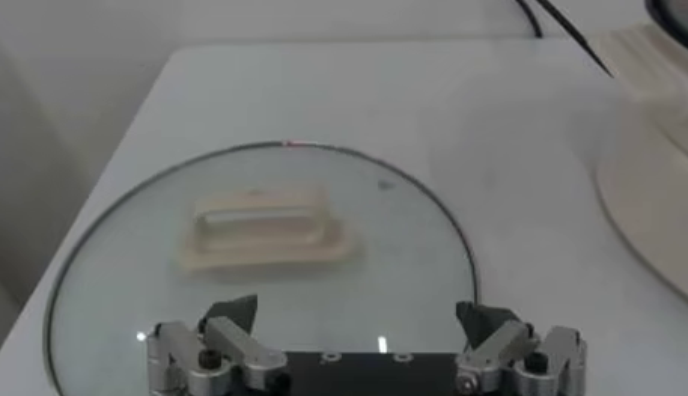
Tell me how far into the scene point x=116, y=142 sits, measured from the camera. Approximately 66.1 centimeters.
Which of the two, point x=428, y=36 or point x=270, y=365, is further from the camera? Point x=428, y=36.
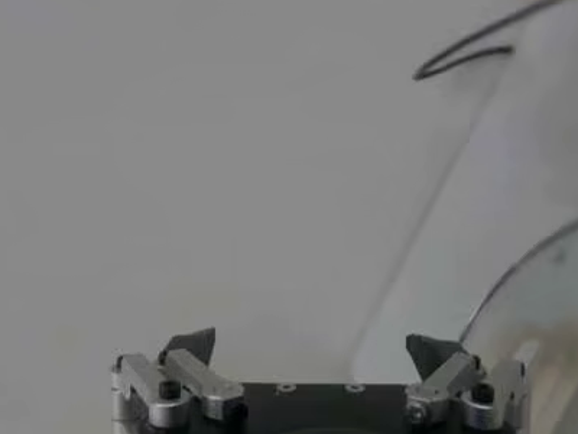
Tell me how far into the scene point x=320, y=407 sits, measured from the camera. Approximately 15.4 centimeters.
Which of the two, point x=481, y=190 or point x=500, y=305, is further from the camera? Point x=481, y=190.
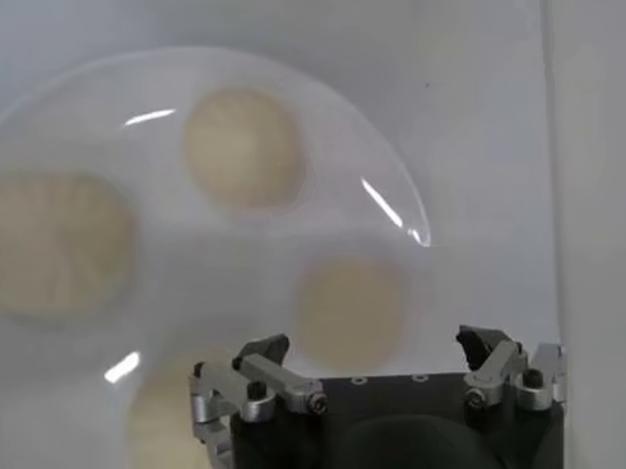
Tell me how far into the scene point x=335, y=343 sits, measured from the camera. Approximately 31.7 centimeters.
